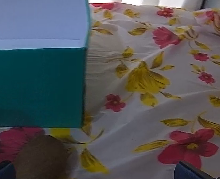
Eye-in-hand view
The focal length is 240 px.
(1) Distance from the floral cloth at (x=188, y=97) to the kiwi at (x=40, y=165)?
a. 35 cm
b. 24 cm
Solution: b
(2) Distance from pixel (x=34, y=83) to pixel (x=97, y=141)?
a. 6 cm
b. 10 cm
Solution: b
(3) Distance from pixel (x=41, y=61) to pixel (x=185, y=123)?
a. 4 cm
b. 6 cm
c. 20 cm
d. 11 cm
Solution: c
(4) Distance from pixel (x=84, y=147) to pixel (x=1, y=143)?
a. 10 cm
b. 4 cm
Solution: a
(5) From the camera's point of view, which is nearer: the kiwi at (x=40, y=165) or the floral cloth at (x=188, y=97)?
a. the floral cloth
b. the kiwi
Solution: b
(6) Would you say pixel (x=185, y=123) sits under 70 cm away from the camera?
a. No
b. Yes
Solution: b
(7) From the camera's viewpoint, is pixel (x=41, y=61) closer in than pixel (x=1, y=143)?
a. Yes
b. No
Solution: a
